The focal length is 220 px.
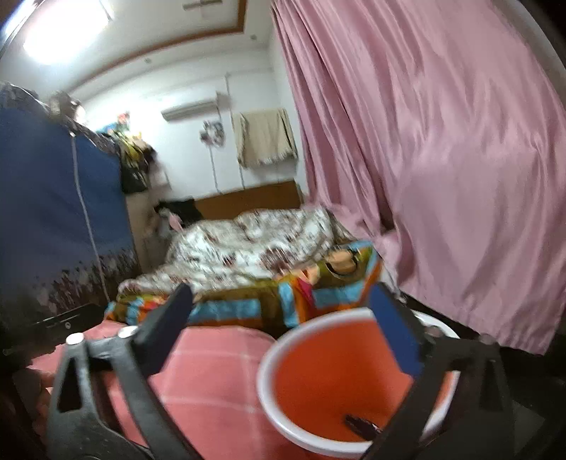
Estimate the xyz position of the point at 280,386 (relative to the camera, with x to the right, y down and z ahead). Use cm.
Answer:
(0.3, 21.6, 23.2)

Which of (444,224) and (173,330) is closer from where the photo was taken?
(173,330)

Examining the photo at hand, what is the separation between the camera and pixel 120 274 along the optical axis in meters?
1.31

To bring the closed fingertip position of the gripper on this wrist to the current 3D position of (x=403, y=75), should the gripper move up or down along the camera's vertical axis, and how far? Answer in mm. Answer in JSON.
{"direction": "up", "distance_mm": 557}

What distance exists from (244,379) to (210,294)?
19.51 inches

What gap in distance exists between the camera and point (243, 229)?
148.2 cm

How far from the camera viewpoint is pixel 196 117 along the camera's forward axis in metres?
2.54

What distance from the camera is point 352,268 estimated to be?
2.289 ft

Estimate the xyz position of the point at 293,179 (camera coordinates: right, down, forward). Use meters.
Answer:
(0.196, -0.596, 2.797)

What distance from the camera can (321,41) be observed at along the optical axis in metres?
1.07

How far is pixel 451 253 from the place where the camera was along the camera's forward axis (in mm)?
372

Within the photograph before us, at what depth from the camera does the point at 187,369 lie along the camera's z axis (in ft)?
0.73

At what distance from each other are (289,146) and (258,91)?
1023mm

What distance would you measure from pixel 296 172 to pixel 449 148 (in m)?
2.47

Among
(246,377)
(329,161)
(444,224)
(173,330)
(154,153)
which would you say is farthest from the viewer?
(154,153)

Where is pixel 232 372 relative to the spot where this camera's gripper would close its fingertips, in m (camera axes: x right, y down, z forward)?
(-0.062, 0.160, 0.107)

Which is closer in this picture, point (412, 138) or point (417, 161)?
point (417, 161)

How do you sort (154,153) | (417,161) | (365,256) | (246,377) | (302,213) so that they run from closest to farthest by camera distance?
(246,377), (417,161), (365,256), (302,213), (154,153)

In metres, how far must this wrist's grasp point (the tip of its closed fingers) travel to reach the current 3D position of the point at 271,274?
0.70

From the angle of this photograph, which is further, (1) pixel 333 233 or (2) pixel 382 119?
(1) pixel 333 233

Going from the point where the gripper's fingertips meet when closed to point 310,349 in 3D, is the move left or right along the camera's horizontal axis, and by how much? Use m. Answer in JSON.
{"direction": "right", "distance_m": 0.051}

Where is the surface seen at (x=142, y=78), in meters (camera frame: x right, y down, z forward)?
(-2.165, -2.317, 2.328)

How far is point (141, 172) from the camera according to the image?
80.58 inches

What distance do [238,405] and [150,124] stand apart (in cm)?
327.4

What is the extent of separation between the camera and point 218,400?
0.583 feet

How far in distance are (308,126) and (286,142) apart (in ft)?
3.26

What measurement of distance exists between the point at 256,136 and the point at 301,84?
119.1cm
